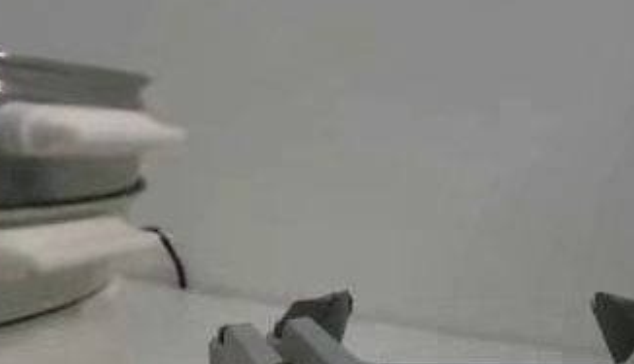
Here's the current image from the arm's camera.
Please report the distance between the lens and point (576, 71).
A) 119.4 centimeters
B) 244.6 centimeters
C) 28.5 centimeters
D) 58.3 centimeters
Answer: D
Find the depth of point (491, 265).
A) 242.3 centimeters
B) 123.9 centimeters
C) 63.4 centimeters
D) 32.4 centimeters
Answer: C
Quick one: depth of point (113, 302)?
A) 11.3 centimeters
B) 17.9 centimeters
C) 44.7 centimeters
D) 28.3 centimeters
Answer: C
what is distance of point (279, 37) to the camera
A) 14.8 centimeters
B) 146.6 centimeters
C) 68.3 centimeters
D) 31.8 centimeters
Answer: C
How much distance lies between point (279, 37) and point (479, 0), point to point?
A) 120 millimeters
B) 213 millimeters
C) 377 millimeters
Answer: B
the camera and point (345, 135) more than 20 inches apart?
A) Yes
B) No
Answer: A
